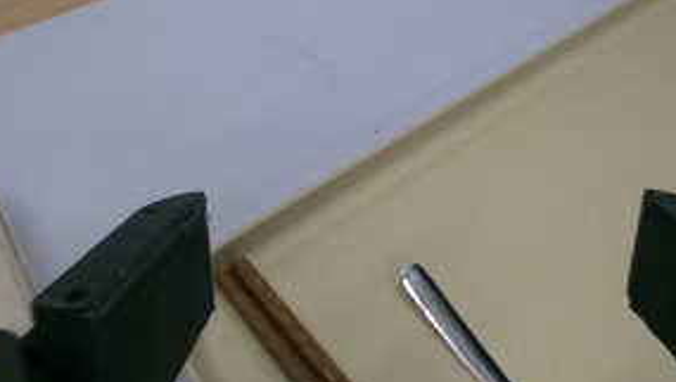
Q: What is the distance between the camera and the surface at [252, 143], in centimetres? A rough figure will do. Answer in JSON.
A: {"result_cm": 24}
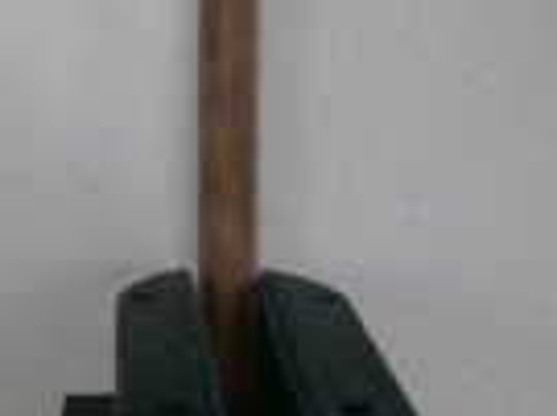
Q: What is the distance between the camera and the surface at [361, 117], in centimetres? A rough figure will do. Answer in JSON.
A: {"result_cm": 12}
